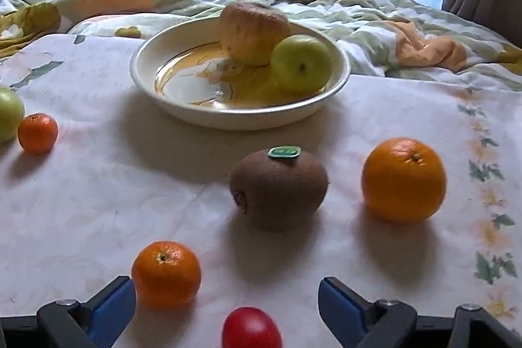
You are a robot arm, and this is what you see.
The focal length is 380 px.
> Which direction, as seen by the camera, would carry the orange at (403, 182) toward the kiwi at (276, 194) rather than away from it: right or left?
Left.
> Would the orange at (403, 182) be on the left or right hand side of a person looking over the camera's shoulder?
Right.
